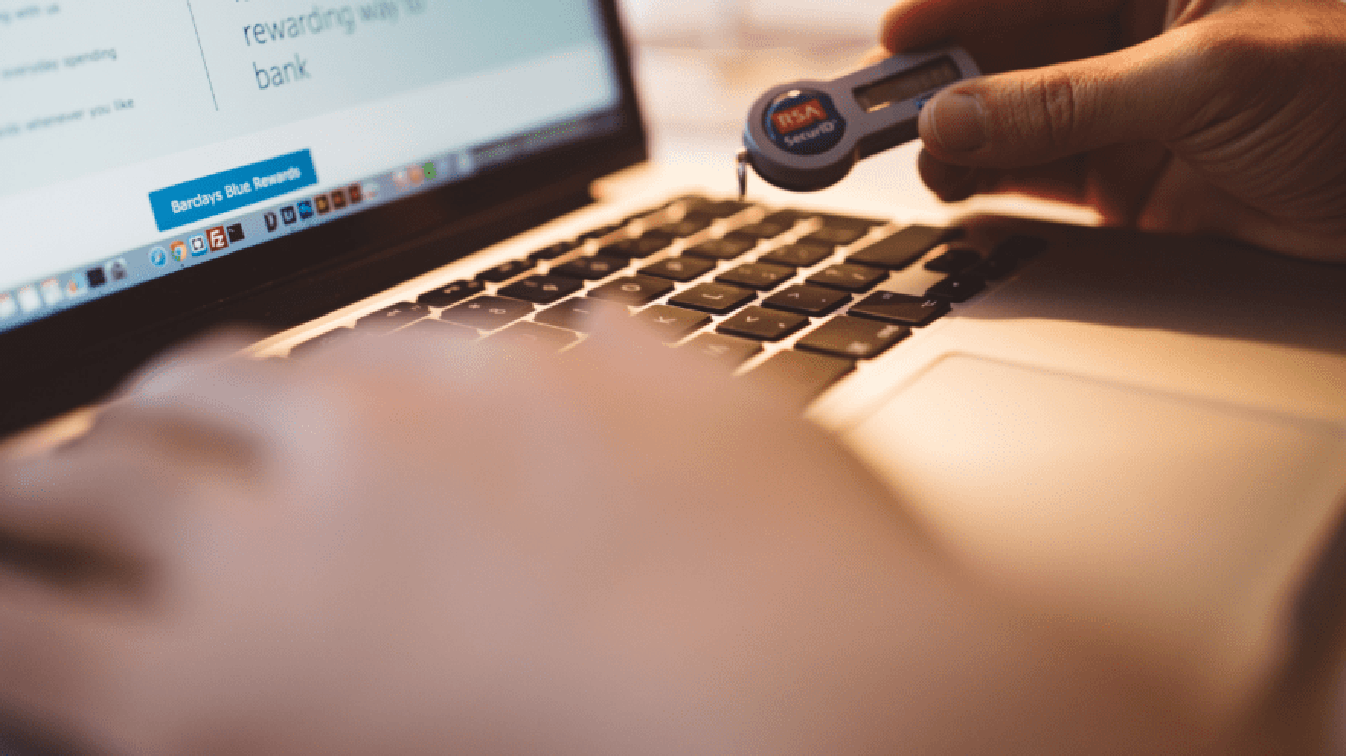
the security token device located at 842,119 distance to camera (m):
0.250
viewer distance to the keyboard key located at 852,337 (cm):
20.4
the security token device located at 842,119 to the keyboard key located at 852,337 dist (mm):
68
